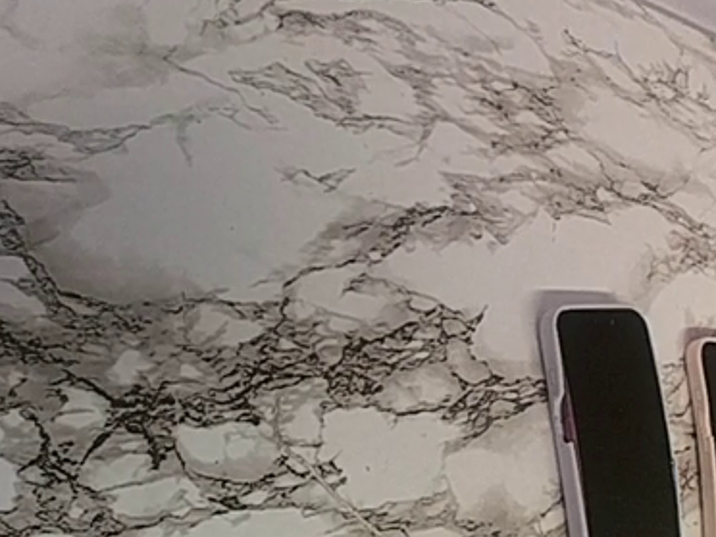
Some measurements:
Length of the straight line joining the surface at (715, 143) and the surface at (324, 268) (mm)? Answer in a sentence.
The straight-line distance between the surface at (715, 143) and the surface at (324, 268) is 374 mm.
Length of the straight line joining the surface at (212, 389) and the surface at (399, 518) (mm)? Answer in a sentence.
The straight-line distance between the surface at (212, 389) and the surface at (399, 518) is 93 mm.
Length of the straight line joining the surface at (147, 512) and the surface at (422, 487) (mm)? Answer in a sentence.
The straight-line distance between the surface at (147, 512) and the surface at (422, 487) is 114 mm.
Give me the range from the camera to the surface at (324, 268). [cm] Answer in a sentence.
Relative to the camera, the surface at (324, 268) sits at a depth of 27.8 cm.
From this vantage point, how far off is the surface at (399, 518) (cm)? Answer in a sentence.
The surface at (399, 518) sits 25.1 cm from the camera.
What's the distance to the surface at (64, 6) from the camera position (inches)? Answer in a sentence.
In this image, the depth of the surface at (64, 6) is roughly 10.7 in.
